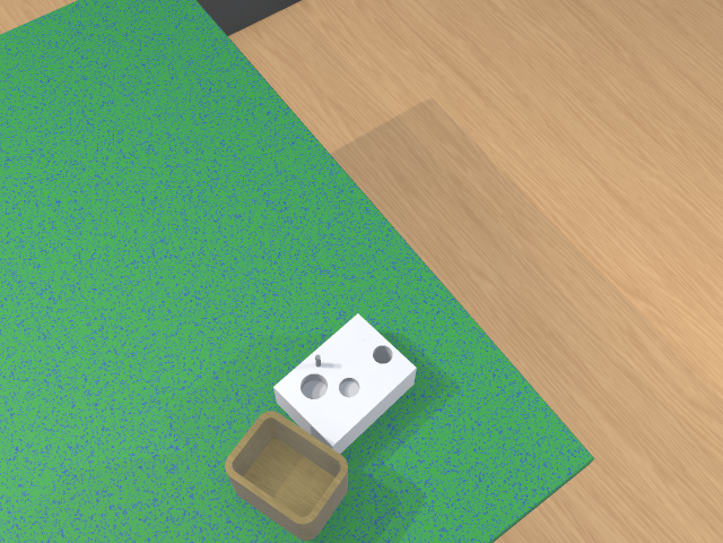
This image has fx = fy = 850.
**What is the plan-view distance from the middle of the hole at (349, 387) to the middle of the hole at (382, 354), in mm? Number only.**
63

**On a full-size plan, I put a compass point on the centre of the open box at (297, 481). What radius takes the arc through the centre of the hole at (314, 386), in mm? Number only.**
115

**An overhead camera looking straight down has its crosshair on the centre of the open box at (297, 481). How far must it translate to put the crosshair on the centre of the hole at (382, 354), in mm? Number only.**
194

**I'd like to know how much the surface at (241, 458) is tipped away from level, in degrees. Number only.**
89

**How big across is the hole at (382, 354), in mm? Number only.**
26

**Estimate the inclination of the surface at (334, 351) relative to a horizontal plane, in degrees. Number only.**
0

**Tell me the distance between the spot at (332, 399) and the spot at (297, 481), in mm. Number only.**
112

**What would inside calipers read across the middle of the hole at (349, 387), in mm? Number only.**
27

